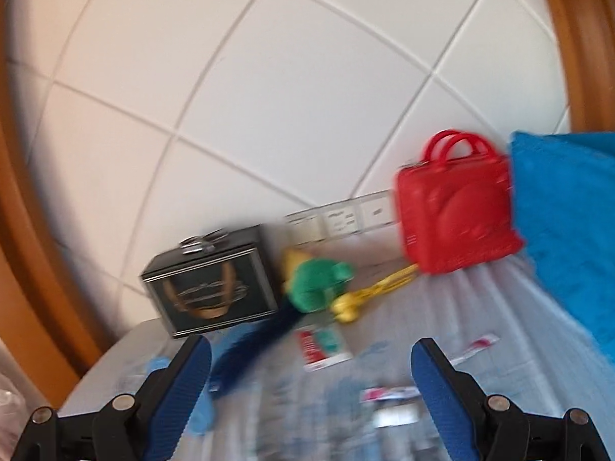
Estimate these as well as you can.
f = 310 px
(1) Can you measure the red case at 454,206 to the green plush toy at 319,281 (centimetres)? Answer in a sentence.
Solution: The real-world distance between the red case at 454,206 and the green plush toy at 319,281 is approximately 30.1 centimetres.
(2) Could you tell me whether the green plush toy would fit into a gap 6 centimetres wide? Return a boolean.
Solution: false
(3) the depth at the red case (centimetres)? Answer in a sentence.
Solution: Judging by eye, the red case is 54.6 centimetres from the camera.
